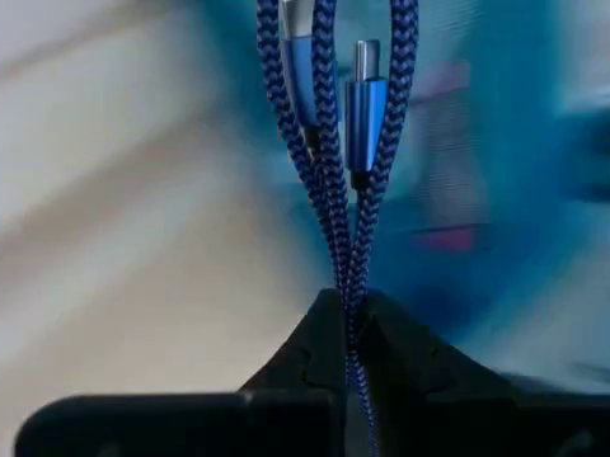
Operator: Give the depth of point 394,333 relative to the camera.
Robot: 7.8 cm.
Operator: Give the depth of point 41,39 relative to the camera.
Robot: 15.1 cm.
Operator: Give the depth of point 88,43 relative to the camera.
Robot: 15.8 cm.
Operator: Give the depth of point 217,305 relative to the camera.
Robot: 21.6 cm.
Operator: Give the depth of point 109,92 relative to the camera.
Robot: 16.6 cm.
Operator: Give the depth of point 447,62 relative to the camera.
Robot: 21.8 cm.
